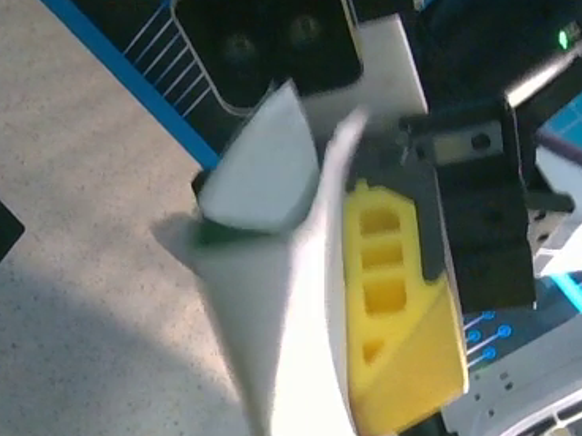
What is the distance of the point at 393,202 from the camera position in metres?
0.159

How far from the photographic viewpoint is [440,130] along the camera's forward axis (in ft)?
0.616

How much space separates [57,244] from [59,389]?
0.140 metres

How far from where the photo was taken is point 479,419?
50.6 cm

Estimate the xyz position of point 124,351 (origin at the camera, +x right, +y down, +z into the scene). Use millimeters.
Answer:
(-140, 113, 515)

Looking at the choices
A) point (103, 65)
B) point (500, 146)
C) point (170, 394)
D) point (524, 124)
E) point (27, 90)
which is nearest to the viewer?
point (500, 146)

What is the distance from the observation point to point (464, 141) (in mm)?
187

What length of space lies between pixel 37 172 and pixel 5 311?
0.529 feet

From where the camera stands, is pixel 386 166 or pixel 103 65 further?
pixel 103 65

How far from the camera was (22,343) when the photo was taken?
0.451 metres

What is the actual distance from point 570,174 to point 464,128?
0.566 feet

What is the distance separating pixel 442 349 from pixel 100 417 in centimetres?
38.5

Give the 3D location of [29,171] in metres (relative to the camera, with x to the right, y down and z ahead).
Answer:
(-0.238, -0.042, 0.568)

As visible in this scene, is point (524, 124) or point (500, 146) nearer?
point (500, 146)

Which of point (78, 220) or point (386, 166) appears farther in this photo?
point (78, 220)

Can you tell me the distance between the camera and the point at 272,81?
0.578 ft

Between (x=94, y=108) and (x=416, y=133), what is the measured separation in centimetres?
58.2

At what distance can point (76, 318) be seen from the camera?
1.645 feet

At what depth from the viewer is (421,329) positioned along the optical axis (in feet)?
0.444

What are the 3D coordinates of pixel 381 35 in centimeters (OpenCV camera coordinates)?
(2.4, -4.8, 16.6)

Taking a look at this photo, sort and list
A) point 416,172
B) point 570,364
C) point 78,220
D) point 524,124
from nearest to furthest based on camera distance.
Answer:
point 416,172, point 524,124, point 570,364, point 78,220

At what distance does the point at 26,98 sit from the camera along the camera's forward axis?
2.061 feet

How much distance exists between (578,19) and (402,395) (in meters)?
0.164
